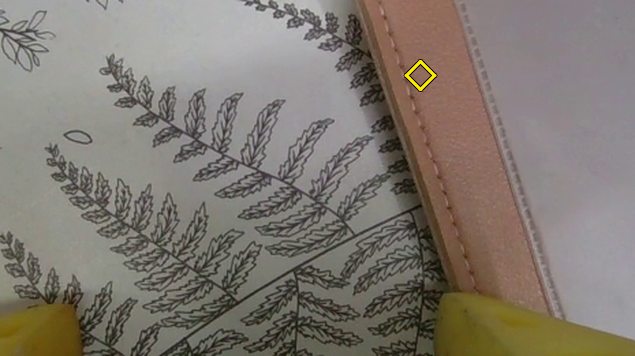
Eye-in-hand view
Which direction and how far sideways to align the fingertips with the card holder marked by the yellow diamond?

Right 2.9 cm.

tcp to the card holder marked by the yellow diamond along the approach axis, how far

Approx. 2.1 cm.

